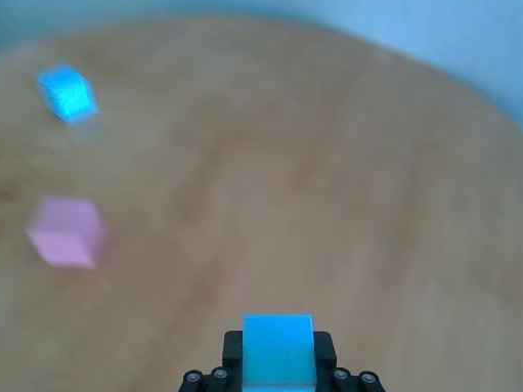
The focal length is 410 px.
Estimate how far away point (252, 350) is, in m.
0.157
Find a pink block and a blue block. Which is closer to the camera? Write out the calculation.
Pink block: at (64, 230), depth ≈ 23.8 cm
Blue block: at (278, 372), depth ≈ 15.1 cm
Compare the depths: 15.1 < 23.8
Answer: blue block
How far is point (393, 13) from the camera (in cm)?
44.7
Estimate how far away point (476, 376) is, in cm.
22.3
